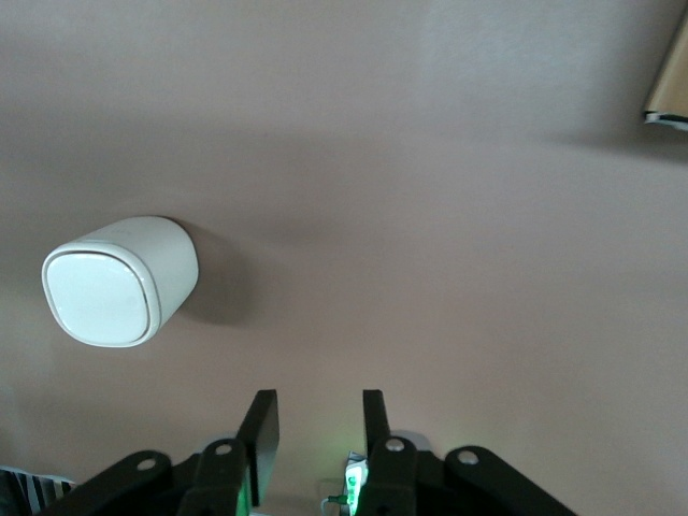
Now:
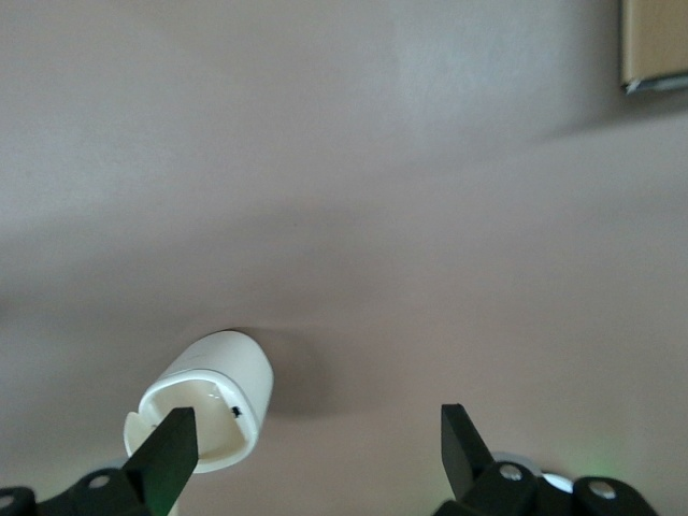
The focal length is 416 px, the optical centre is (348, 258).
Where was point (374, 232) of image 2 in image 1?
[343, 172]
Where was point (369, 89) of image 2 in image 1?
[389, 16]
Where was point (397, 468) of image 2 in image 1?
[290, 402]
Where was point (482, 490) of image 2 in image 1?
on the gripper
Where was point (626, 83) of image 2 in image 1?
[649, 111]
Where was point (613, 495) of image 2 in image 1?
on the gripper
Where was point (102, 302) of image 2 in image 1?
[42, 144]
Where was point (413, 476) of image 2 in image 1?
[303, 415]
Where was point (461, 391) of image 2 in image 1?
[374, 355]
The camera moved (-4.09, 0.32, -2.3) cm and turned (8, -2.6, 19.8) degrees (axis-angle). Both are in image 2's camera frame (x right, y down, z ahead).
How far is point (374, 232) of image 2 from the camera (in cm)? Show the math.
Same point in image 1: (343, 172)
Lens distortion: small
Corrected for the turn = (343, 172) rotated by (-8, 2.6, -19.8) degrees = (343, 234)
Shift in x = 343 - 374 = -31 px
Pixels from centre = 343 - 348 = -5 px
Depth = (focal length * move right - pixels from centre * move ahead) / shift = (416 * (-4.09) - (-5) * (-2.3)) / (-31) = (-1701.44 - 11.5) / (-31) = -1712.94 / (-31) = 55.3 cm
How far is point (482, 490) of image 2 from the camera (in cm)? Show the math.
Same point in image 1: it moves with the camera, so can't triangulate
Depth: about 8.9 cm
